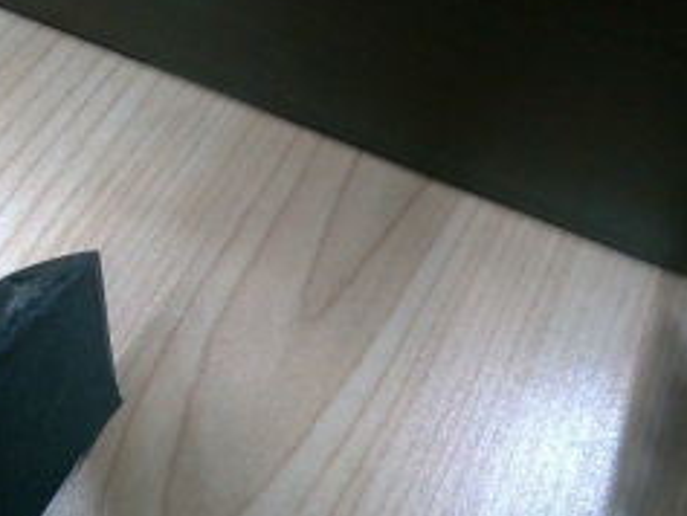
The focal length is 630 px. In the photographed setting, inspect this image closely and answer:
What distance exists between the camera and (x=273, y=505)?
89 millimetres

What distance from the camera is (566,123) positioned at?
85 millimetres

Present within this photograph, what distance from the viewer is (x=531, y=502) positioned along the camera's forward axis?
0.089 metres

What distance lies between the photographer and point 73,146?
0.115 metres

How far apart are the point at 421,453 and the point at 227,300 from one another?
0.127 feet

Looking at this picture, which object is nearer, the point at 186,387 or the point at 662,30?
the point at 662,30

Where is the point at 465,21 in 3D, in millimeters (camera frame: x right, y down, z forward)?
(15, -29, 78)

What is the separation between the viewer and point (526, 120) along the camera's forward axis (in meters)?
0.088

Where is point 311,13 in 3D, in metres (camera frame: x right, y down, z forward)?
(-0.005, -0.035, 0.090)

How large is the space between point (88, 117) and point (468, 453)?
0.090 m

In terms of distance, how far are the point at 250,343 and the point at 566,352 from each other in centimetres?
4.9

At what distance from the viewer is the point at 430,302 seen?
0.334ft

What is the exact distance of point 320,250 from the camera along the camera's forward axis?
4.16 inches

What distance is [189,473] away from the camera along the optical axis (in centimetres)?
9.0

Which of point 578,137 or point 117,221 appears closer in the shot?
point 578,137

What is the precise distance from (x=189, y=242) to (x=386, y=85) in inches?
1.64

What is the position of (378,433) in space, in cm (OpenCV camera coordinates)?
(0.5, 2.6, 9.3)

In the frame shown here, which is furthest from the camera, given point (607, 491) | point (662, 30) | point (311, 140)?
point (311, 140)

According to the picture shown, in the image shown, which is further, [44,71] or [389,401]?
[44,71]

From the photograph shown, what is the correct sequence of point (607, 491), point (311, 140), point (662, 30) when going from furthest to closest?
point (311, 140), point (607, 491), point (662, 30)

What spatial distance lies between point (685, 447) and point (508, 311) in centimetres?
3.2

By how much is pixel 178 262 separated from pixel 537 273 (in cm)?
6.0

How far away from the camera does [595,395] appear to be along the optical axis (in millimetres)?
95
